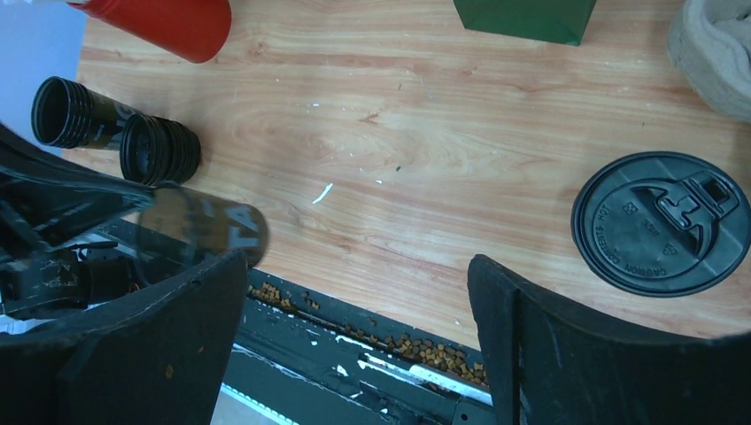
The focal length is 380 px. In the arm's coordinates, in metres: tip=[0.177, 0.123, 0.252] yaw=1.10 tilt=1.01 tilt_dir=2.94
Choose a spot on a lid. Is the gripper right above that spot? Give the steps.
Lid: pixel (661, 216)
Where the gripper would land: (468, 245)
Offset right in the image ~ 0.131 m
Offset up in the image ~ 0.018 m
Image right, in the arm's axes = (cos(yaw), sin(yaw)) = (cos(1.10), sin(1.10)) = (0.454, 0.891)
Image up, in the arm's axes = (-sin(yaw), cos(yaw)) = (-0.891, 0.454)
Move = offset right * image right + offset up * image up = 0.131 * (0.454, 0.891) + 0.018 * (-0.891, 0.454) = (0.043, 0.125) m
New position = tip + move = (0.177, 0.123) + (0.043, 0.125) = (0.220, 0.248) m
Length of the move = sqrt(0.043**2 + 0.125**2) = 0.132 m
Lined up (within 0.02 m)? 0.132 >= 0.02, so no
